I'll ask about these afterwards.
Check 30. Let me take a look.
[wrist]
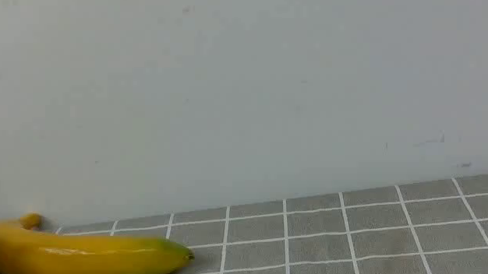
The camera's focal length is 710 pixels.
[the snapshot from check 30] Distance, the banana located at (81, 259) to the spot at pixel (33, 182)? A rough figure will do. ~134 mm
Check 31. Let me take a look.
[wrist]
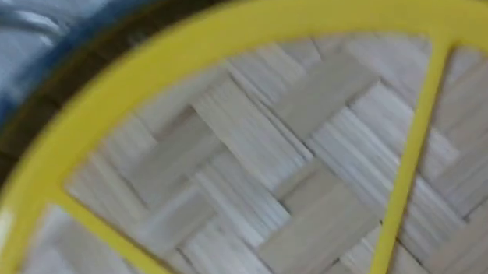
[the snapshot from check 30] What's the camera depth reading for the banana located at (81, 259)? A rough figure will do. ~488 mm
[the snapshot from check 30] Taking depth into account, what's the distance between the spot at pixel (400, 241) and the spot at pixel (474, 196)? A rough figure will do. ~90 mm
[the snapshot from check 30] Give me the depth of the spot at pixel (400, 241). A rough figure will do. ~501 mm
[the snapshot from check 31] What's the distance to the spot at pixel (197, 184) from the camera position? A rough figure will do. ~193 mm
